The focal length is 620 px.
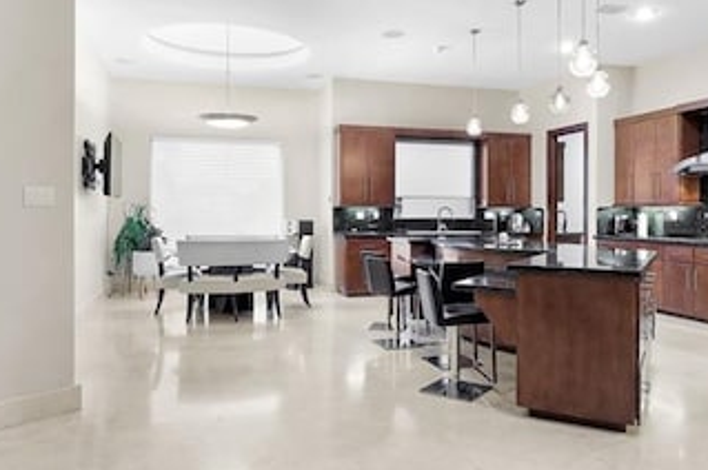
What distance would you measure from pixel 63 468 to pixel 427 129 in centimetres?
732

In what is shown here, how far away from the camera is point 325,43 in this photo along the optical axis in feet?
23.6

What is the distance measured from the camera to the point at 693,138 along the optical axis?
7047 mm

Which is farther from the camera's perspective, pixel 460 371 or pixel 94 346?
pixel 94 346

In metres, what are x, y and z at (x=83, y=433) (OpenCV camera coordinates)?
(-1.41, 1.03, 3.35)

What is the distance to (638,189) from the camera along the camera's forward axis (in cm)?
747

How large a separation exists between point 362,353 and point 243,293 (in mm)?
2324

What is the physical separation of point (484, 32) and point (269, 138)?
168 inches

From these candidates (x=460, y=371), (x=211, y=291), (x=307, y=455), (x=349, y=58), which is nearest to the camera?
(x=307, y=455)

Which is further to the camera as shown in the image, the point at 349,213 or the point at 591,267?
the point at 349,213

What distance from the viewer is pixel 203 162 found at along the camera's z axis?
31.4 feet

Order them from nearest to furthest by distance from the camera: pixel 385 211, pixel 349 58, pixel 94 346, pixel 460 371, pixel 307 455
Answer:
pixel 307 455 < pixel 460 371 < pixel 94 346 < pixel 349 58 < pixel 385 211

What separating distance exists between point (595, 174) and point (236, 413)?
5977 millimetres

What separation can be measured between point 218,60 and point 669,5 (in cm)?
552

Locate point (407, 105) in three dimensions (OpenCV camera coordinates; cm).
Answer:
(82, -200, 928)

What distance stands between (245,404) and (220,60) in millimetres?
5757

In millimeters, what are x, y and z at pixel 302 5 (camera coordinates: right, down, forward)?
(-485, -2228, 5871)

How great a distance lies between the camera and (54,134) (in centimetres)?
359

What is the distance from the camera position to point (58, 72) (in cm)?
359

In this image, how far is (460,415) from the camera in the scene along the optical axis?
358 centimetres

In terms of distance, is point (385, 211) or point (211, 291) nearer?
point (211, 291)

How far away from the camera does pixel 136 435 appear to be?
3310mm

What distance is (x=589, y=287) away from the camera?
3.32 m
